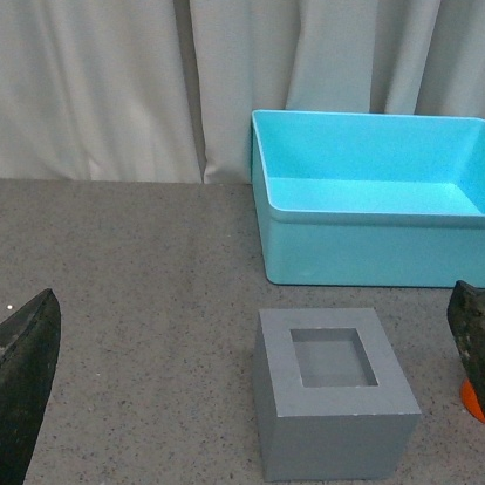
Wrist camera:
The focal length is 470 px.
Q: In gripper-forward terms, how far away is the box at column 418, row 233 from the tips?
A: 29.1 centimeters
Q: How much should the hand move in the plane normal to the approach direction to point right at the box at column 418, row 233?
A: right by 19.1 centimeters and down by 16.7 centimeters
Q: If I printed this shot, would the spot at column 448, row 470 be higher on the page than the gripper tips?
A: no
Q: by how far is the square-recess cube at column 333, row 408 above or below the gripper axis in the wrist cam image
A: down by 17.6 centimeters
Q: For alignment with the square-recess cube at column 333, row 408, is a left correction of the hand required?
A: no
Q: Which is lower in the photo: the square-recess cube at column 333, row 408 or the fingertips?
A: the square-recess cube at column 333, row 408
